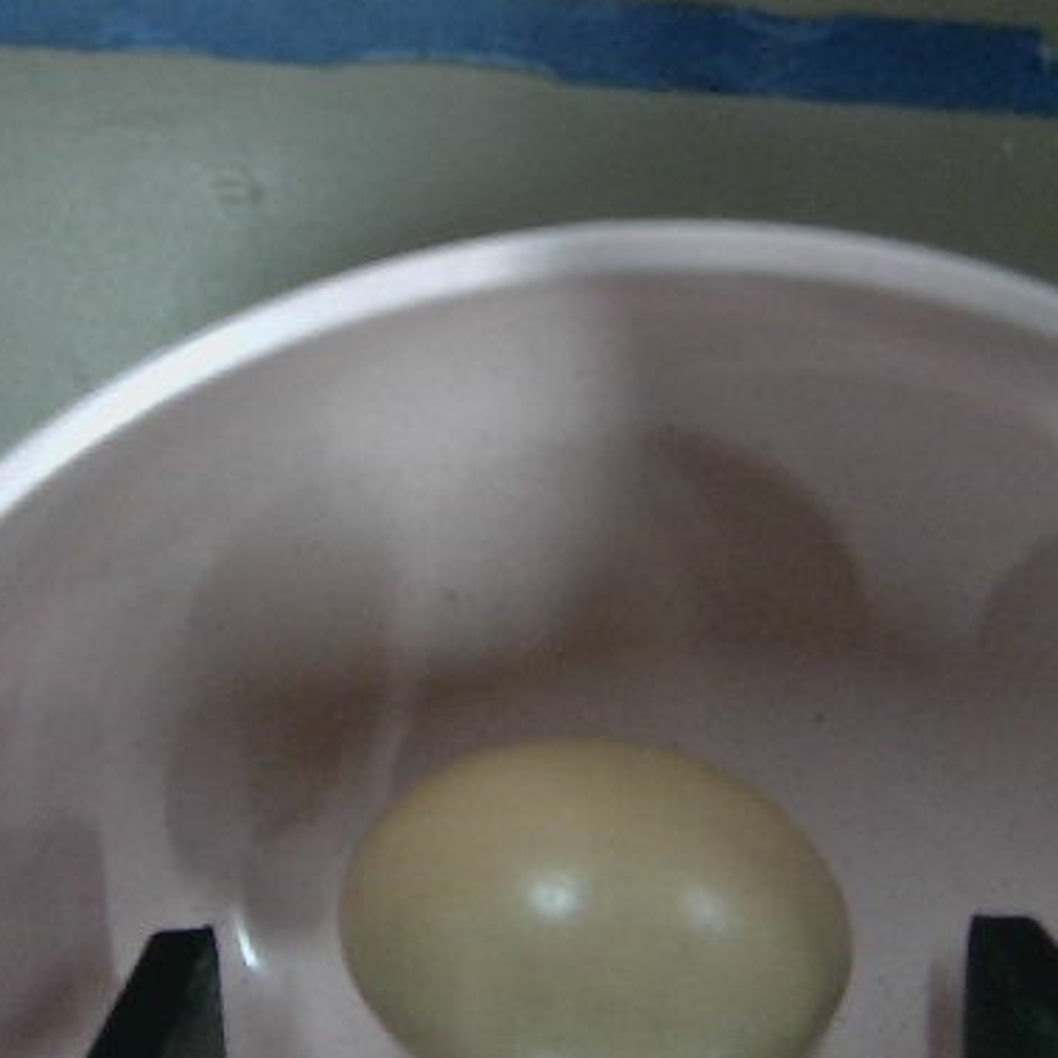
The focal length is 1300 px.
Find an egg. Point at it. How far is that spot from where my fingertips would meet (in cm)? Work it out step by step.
Where the fingertips would meet: at (584, 966), depth ≈ 16.0 cm
Egg: at (597, 930), depth ≈ 13.2 cm
Ahead = object depth − fingertip depth = 13.2 − 16.0 = -2.8 cm
Right of the fingertips ≈ -0.1 cm
Down from the fingertips ≈ -1.4 cm
Straight-line distance = √(ahead² + right² + down²) = √((-2.8)² + (-0.1)² + (-1.4)²) = 3.1 cm
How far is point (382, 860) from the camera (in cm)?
14.3
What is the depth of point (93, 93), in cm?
15.1
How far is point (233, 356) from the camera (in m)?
0.087
